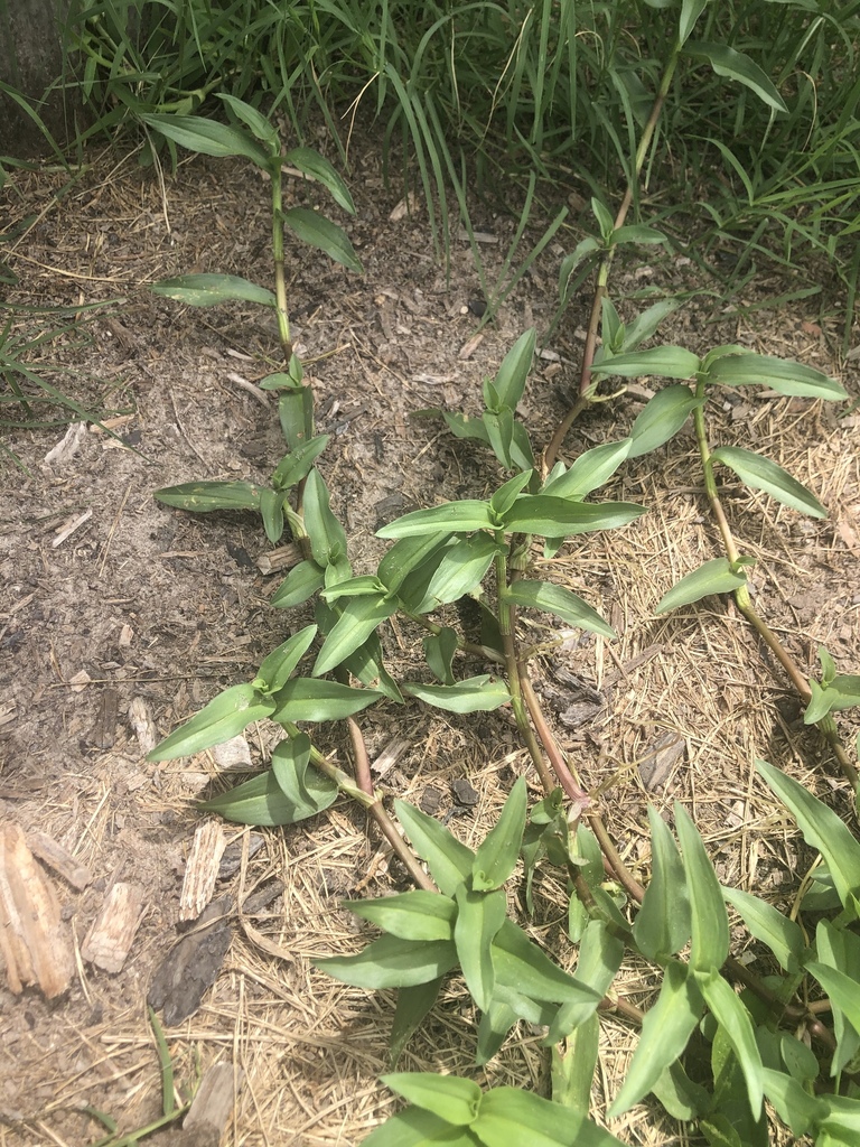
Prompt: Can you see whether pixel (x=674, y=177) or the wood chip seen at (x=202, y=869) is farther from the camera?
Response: pixel (x=674, y=177)

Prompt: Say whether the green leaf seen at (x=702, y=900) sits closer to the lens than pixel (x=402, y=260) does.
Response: yes

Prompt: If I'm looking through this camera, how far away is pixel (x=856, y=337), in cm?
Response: 52.2 cm

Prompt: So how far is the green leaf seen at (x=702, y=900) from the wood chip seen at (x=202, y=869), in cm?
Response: 18.7 cm

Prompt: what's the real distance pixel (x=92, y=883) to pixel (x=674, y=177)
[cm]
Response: 40.3 cm

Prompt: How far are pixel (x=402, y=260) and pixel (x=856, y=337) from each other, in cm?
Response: 21.4 cm

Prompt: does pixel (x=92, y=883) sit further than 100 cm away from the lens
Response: no

